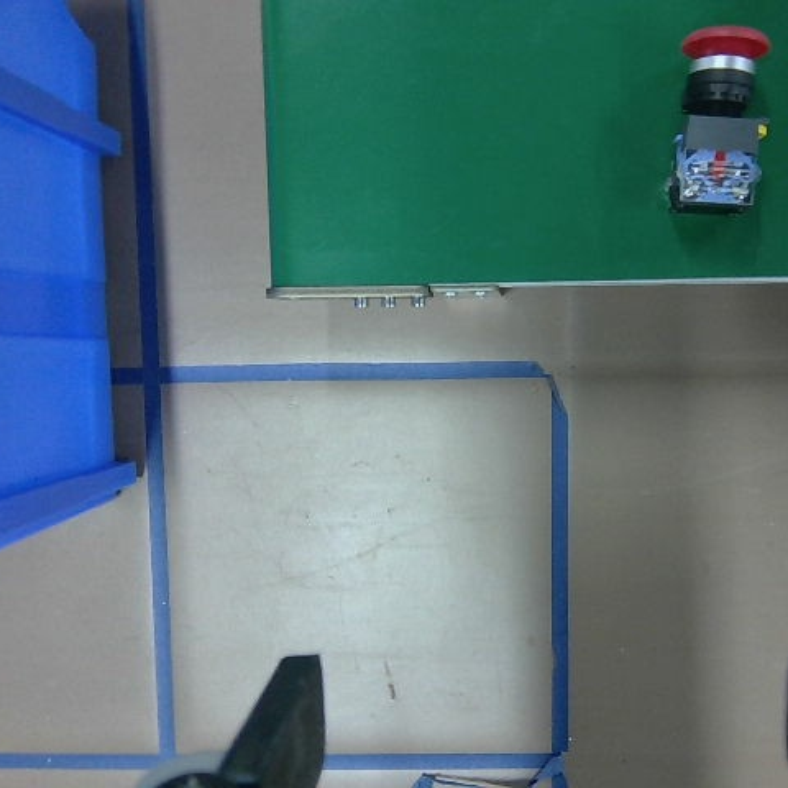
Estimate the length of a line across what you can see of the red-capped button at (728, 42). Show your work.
Real size ≈ 3.9 cm
Edges: (683, 42), (770, 42)
Size in pixels = 770 - 683 = 87 px
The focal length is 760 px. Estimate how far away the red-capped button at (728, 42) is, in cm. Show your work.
Depth = focal length · real size / size in pixels = 760 · 3.9 / 87 = 34.1 cm
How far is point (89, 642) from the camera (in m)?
0.459
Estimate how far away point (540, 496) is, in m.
0.452
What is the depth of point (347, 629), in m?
0.458
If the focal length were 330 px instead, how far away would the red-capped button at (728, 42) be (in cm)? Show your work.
Depth = focal length · real size / size in pixels = 330 · 3.9 / 87 = 14.8 cm
